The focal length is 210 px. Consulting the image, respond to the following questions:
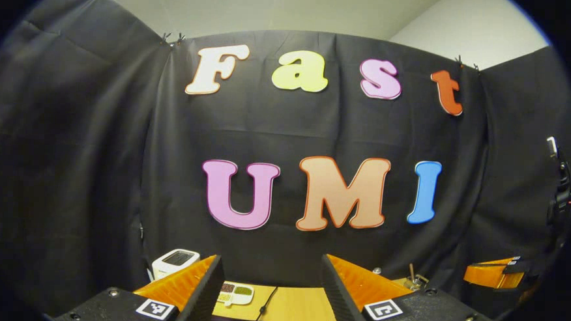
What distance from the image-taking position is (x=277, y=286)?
2.352ft

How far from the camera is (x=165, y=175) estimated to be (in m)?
0.753

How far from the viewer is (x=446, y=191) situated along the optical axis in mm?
684

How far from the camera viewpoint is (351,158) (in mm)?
717

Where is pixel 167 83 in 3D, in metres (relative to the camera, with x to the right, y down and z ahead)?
(-0.535, -0.410, 0.787)

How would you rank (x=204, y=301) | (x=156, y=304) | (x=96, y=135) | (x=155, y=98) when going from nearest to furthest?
(x=156, y=304), (x=204, y=301), (x=96, y=135), (x=155, y=98)

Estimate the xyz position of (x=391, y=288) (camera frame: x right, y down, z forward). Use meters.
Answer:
(0.061, 0.080, 0.084)

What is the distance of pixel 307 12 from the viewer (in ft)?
4.710

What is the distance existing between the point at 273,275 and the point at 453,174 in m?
0.903

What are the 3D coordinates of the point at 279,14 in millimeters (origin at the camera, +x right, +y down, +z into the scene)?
(-27, -1523, 1468)

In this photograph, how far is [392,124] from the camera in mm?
714

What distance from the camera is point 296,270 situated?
2.344 feet

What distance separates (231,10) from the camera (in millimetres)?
1362

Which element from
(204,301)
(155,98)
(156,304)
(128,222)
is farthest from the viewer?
(155,98)

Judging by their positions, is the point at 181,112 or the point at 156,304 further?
the point at 181,112

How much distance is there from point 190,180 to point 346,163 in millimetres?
593

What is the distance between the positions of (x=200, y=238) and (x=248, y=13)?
1.989 m

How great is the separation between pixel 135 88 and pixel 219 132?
470mm

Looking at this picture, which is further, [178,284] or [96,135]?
[96,135]

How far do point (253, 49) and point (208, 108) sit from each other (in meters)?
0.360

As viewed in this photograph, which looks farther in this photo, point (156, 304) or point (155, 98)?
point (155, 98)

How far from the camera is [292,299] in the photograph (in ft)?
2.012

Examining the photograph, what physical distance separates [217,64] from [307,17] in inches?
51.82
